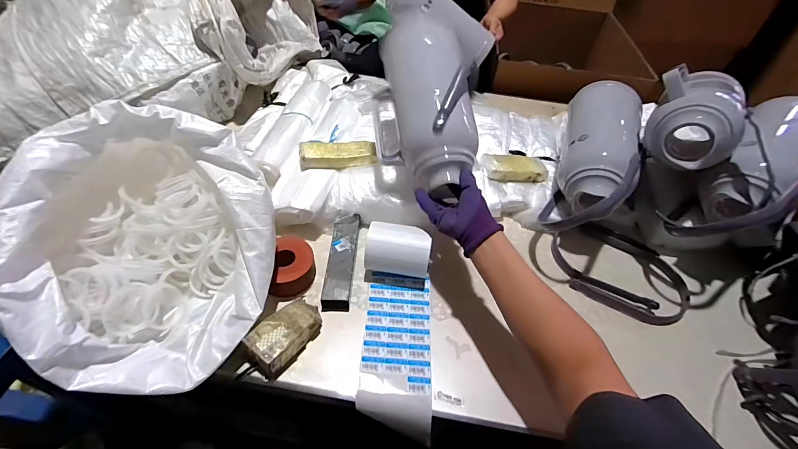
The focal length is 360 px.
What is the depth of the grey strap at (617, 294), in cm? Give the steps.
Edges: (551, 240), (690, 304)
Physical span ≈ 29.7 cm
Span in pixels = √((690 - 551)² + (304 - 240)²) = 153 px
Depth = focal length × physical span / span in pixels = 360 × 29.7 / 153 = 69.9 cm
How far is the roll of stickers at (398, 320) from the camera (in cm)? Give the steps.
Edges: (394, 223), (394, 429)
Physical span ≈ 34.1 cm
Span in pixels = 429 - 223 = 206 px
Depth = focal length × physical span / span in pixels = 360 × 34.1 / 206 = 59.6 cm
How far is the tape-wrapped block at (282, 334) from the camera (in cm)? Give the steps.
Edges: (316, 306), (255, 367)
Physical span ≈ 13.3 cm
Span in pixels = √((316 - 255)² + (367 - 306)²) = 86 px
Depth = focal length × physical span / span in pixels = 360 × 13.3 / 86 = 55.7 cm
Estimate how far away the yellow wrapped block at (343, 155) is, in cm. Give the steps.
Edges: (299, 156), (376, 154)
Physical span ≈ 16.5 cm
Span in pixels = √((376 - 299)² + (156 - 154)²) = 77 px
Depth = focal length × physical span / span in pixels = 360 × 16.5 / 77 = 77.1 cm
